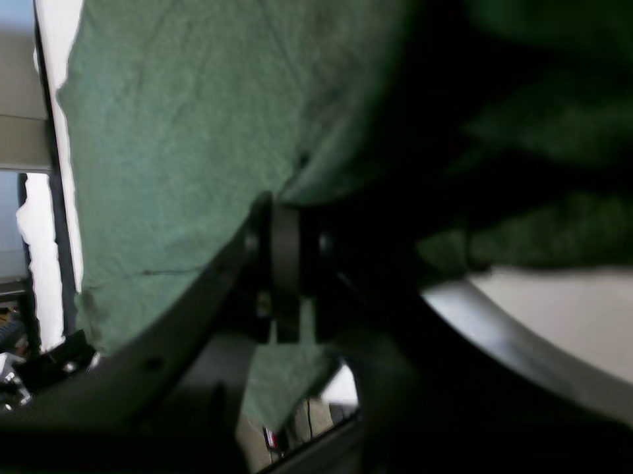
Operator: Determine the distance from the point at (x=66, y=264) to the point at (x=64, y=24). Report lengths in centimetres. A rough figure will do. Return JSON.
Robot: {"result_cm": 37}
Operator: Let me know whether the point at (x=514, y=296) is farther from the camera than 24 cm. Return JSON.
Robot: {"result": false}
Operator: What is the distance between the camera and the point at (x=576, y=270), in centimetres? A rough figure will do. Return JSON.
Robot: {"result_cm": 9}
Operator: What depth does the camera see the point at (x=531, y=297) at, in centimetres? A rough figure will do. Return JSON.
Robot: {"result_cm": 9}
